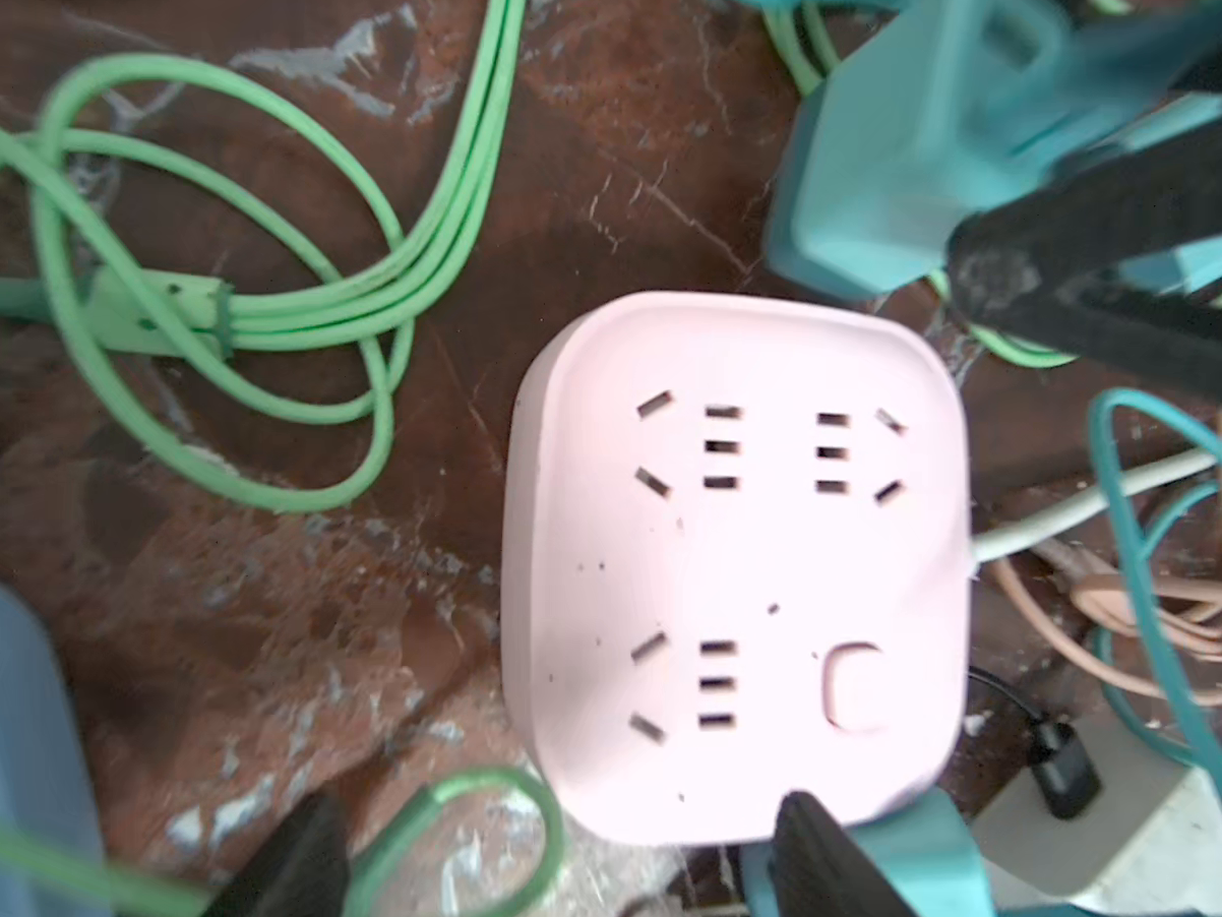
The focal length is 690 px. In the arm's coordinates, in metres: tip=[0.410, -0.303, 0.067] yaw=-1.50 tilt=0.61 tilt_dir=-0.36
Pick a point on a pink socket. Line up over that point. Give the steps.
Pink socket: pixel (736, 564)
Where the gripper would land: (482, 720)
Error right in the picture ≈ 0.043 m
Error up in the picture ≈ 0.032 m
Picture right, in the arm's axes = (cos(yaw), sin(yaw)) = (cos(-1.50), sin(-1.50)) = (0.071, -0.997)
Picture up, in the arm's axes = (-sin(yaw), cos(yaw)) = (0.997, 0.071)
Move = error right · picture right + error up · picture up = 0.043 · (0.071, -0.997) + 0.032 · (0.997, 0.071) = (0.035, -0.041) m
Goal = tip + move = (0.410, -0.303) + (0.035, -0.041) = (0.445, -0.344) m
Length of the move = √(0.035² + (-0.041)²) = 0.054 m
Lined up already (within 0.02 m)? 0.054 ≥ 0.02, so no
